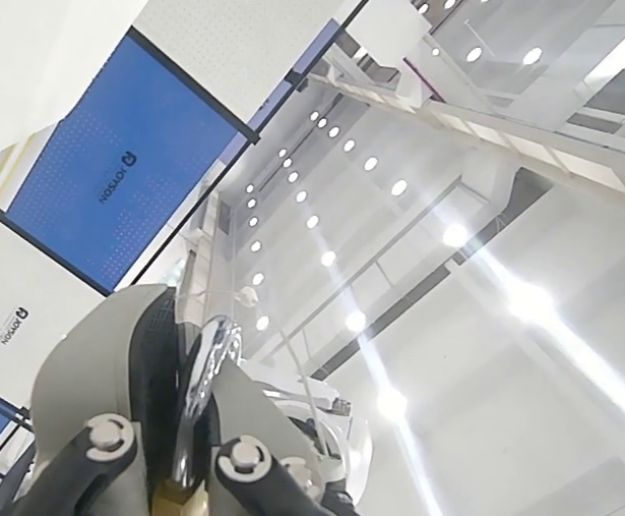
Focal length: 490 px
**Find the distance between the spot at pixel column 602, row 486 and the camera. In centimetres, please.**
719.7 centimetres

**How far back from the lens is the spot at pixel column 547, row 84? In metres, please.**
9.555 metres

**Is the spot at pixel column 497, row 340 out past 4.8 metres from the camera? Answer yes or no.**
yes

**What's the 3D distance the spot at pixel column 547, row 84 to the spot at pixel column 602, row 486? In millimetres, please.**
6404 millimetres

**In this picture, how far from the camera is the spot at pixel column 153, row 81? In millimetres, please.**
3036 millimetres

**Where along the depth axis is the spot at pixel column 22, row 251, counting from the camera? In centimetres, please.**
342.0 centimetres

